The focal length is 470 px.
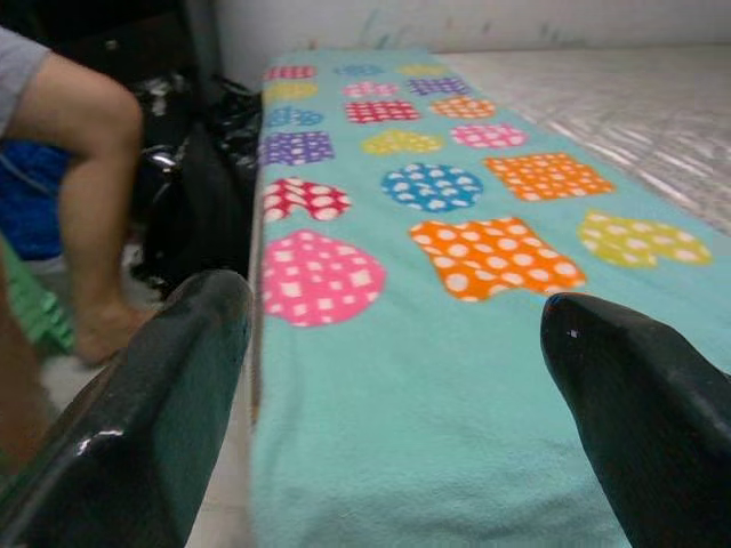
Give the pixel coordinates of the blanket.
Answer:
[434, 341]

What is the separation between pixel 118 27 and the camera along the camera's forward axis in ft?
3.117

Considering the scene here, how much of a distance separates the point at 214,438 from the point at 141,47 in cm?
112.7

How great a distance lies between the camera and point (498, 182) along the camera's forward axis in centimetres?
60.8

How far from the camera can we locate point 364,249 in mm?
469

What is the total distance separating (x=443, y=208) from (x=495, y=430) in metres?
0.310

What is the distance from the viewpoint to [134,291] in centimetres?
108.8

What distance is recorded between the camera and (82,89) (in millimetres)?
758

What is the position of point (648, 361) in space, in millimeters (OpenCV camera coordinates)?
(41, 13, 68)

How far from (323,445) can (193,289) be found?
226mm

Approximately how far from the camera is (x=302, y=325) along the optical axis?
38.0 cm

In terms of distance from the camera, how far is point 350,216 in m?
0.529

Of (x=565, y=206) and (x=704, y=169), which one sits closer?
(x=565, y=206)

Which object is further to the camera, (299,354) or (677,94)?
(677,94)

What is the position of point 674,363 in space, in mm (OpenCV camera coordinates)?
(43, 13, 66)

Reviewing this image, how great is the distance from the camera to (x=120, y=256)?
2.843 feet

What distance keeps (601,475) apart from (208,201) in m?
0.911

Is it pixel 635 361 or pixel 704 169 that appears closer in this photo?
pixel 635 361
